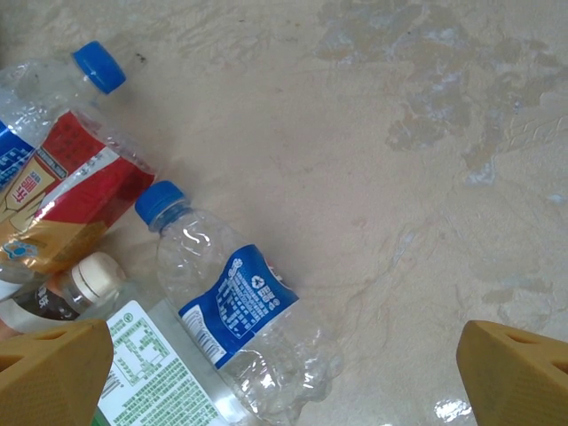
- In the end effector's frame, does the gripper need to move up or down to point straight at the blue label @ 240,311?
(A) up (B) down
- (B) down
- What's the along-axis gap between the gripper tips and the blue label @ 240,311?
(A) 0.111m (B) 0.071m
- (B) 0.071m
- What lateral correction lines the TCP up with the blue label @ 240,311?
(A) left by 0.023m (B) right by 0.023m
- (A) left by 0.023m
